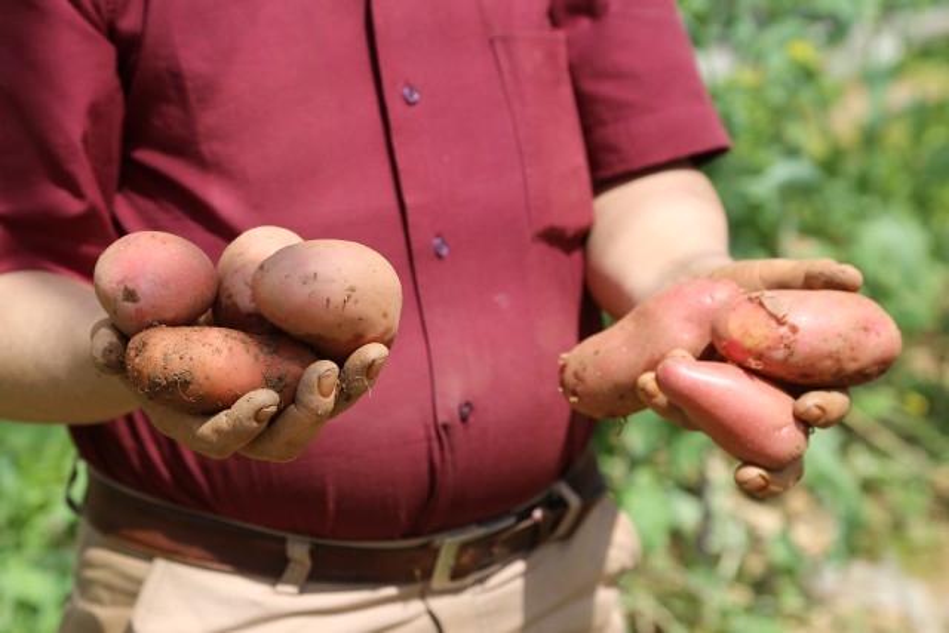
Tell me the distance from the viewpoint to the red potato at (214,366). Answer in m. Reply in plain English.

Measured from the camera, the red potato at (214,366) is 1.01 meters away.

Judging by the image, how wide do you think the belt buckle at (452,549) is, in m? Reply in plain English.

The breadth of the belt buckle at (452,549) is about 0.04 meters.

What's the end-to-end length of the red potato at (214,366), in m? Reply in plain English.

The real-world length of the red potato at (214,366) comes to approximately 0.10 meters.

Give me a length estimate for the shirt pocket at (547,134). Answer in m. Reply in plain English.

A ruler laid along the shirt pocket at (547,134) would read about 0.14 meters.

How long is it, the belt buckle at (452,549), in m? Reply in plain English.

At full length, the belt buckle at (452,549) measures close to 0.06 meters.

